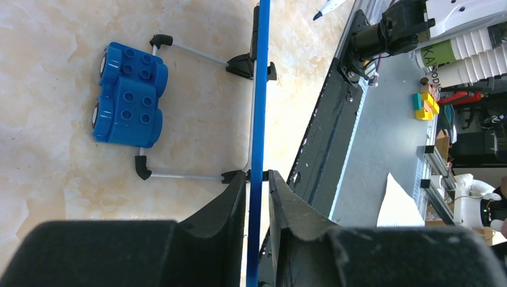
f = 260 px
- How long would the blue toy brick car be if I held it up to a ruler, in millimetres? Return JSON.
- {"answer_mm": 93}
- which is nearer, the blue toy brick car or the blue toy block @ [416, 97]
Return JSON.
- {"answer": "blue toy brick car"}
